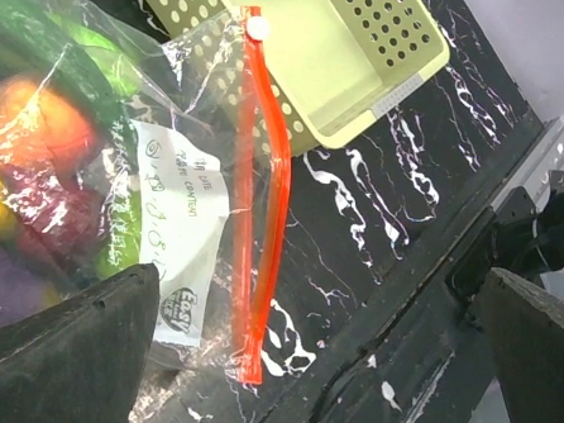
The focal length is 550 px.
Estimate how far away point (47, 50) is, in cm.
28.8
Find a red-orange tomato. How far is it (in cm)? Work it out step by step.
Pixel: (39, 131)
Edges: (2, 161), (65, 99)
Size in the image = sqrt((65 - 2)**2 + (161 - 99)**2) = 88 px
Real size ~ 4.6 cm
Distance = focal length * real size / size in the image = 550 * 4.6 / 88 = 28.8 cm
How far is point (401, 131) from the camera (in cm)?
56.5
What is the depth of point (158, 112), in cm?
30.7
